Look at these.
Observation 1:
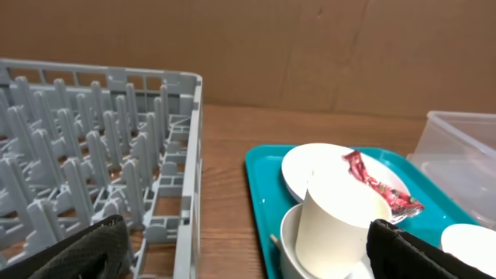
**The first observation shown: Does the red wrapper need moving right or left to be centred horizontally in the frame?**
left

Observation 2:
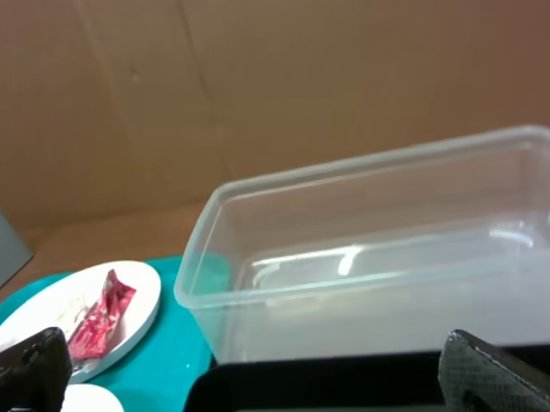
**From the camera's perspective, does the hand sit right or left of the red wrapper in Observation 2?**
right

